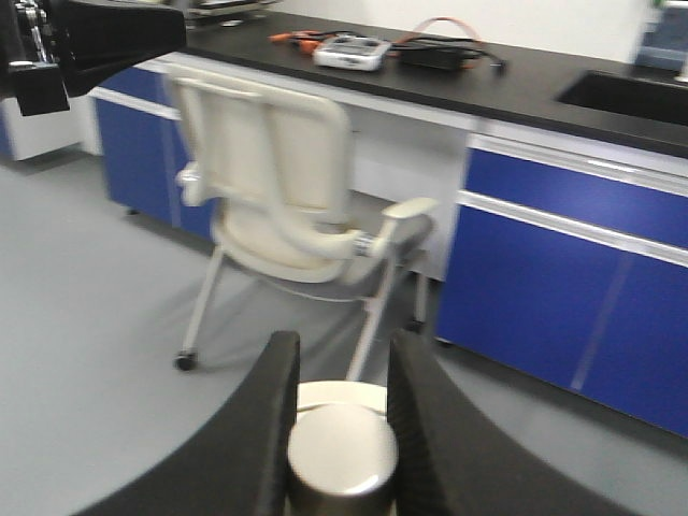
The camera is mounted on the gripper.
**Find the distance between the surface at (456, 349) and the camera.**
1.60 m

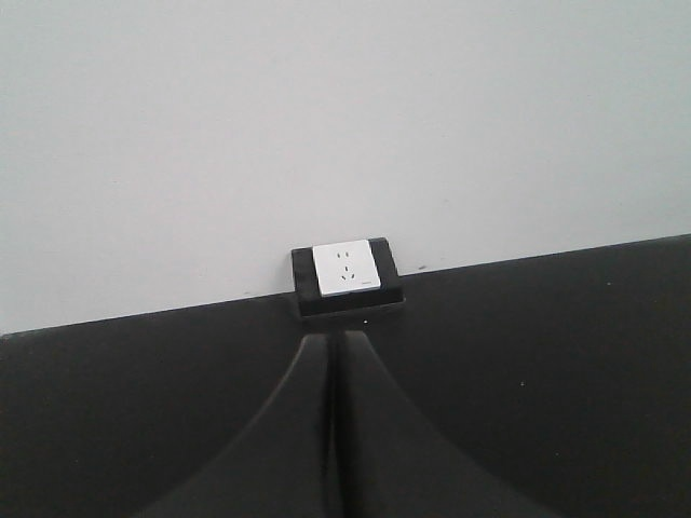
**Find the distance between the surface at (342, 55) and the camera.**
0.70 m

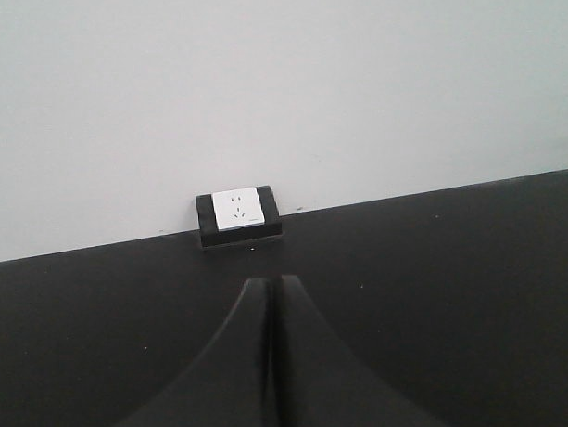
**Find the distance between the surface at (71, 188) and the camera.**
0.80 m

